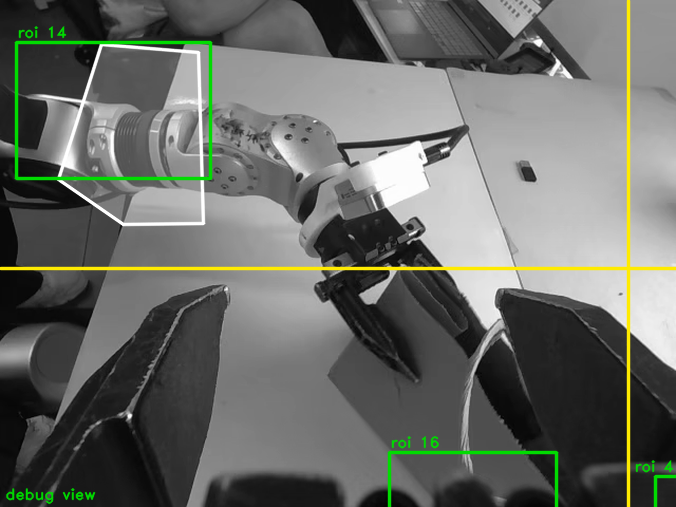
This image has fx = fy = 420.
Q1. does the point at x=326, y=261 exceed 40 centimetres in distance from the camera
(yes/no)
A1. no

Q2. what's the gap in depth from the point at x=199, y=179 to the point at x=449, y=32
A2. 75.6 centimetres

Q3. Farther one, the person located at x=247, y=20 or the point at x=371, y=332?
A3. the person located at x=247, y=20

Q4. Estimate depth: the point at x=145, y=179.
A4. 31.0 centimetres

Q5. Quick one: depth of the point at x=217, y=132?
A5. 28.6 centimetres

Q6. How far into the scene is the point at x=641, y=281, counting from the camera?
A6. 46.1 centimetres

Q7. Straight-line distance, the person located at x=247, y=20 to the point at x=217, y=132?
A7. 60.9 centimetres

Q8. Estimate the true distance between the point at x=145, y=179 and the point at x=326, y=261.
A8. 16.0 centimetres

